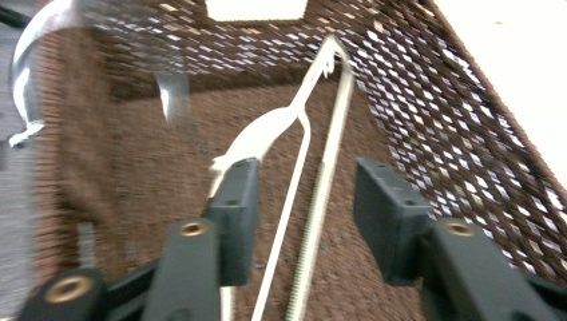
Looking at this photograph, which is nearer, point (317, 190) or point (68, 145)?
point (68, 145)

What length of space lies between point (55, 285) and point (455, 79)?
0.252 m

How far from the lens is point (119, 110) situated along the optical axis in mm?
252

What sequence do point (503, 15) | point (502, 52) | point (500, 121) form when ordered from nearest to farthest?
1. point (500, 121)
2. point (502, 52)
3. point (503, 15)

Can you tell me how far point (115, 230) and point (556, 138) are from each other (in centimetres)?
50.8

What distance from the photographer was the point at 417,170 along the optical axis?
268 mm

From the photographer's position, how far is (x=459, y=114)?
21.9 centimetres

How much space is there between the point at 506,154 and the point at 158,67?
0.280 m

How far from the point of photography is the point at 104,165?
7.45 inches

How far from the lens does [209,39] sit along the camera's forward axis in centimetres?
24.8

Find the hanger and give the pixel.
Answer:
[268, 134]

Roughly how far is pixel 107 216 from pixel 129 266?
0.050 meters

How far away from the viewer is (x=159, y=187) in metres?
0.233

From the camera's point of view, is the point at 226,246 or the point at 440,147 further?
the point at 440,147

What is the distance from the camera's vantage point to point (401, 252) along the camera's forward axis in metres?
0.075

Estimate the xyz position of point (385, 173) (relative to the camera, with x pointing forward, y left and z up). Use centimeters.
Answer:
(9.0, -3.2, -0.4)

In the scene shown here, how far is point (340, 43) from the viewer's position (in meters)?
0.299

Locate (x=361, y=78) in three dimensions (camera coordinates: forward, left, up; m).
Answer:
(0.318, -0.086, 0.090)
